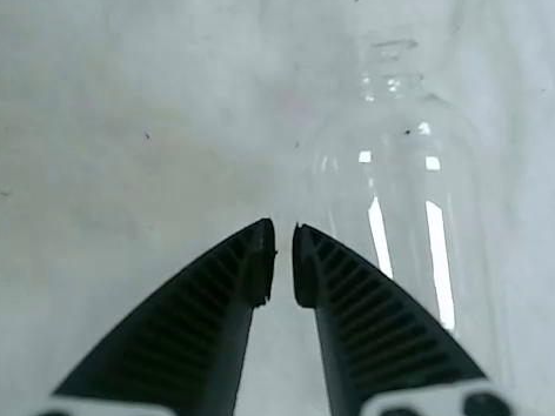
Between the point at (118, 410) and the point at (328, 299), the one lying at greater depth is the point at (328, 299).
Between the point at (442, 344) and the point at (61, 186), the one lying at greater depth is the point at (61, 186).
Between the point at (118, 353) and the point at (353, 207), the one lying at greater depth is the point at (353, 207).
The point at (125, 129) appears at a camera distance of 15.9 cm.
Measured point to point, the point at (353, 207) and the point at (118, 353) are 9.9 cm apart.
